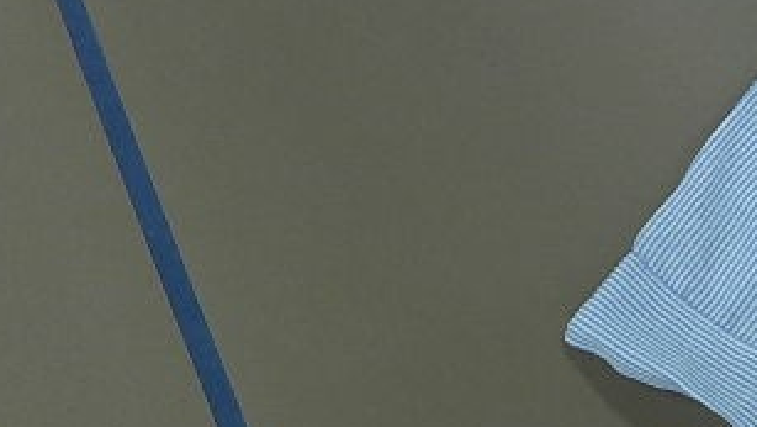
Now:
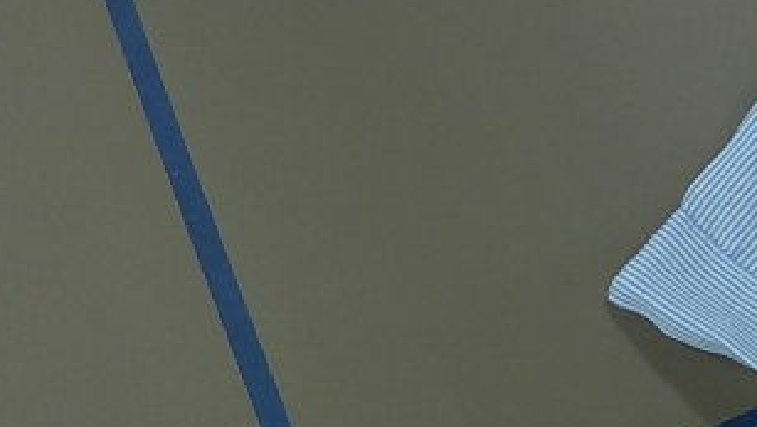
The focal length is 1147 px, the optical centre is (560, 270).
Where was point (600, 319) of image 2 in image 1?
[558, 360]
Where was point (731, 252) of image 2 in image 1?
[681, 293]
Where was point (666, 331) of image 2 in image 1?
[621, 370]
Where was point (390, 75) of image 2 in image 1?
[354, 133]
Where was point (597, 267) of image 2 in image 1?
[554, 309]
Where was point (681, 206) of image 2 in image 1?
[632, 249]
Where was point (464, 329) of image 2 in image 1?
[428, 373]
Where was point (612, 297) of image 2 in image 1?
[569, 339]
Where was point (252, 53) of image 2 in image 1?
[222, 116]
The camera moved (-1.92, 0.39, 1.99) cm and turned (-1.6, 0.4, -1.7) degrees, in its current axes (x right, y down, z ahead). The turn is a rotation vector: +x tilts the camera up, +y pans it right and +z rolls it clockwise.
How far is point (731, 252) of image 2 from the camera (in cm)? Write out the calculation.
In image 1: (681, 293)
Lens distortion: small
Corrected for the turn = (681, 293) rotated by (1.6, -0.4, 1.7) degrees = (673, 264)
Parallax in x = 673 − 731 = -58 px
Pixels from centre = 673 − 560 = 113 px
Depth = (focal length × move right − pixels from centre × move ahead) / parallax = (1147 × (-1.92) − 113 × 1.99) / (-58) = (-2202.24 − 224.87) / (-58) = -2427.11 / (-58) = 41.8 cm
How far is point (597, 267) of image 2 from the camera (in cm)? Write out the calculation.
In image 1: (554, 309)
Lens distortion: small
Corrected for the turn = (554, 309) rotated by (1.6, -0.4, 1.7) degrees = (545, 277)
Parallax in x = 545 − 597 = -52 px
Pixels from centre = 545 − 560 = -15 px
Depth = (focal length × move right − pixels from centre × move ahead) / parallax = (1147 × (-1.92) − (-15) × 1.99) / (-52) = (-2202.24 − (-29.85)) / (-52) = -2172.39 / (-52) = 41.8 cm
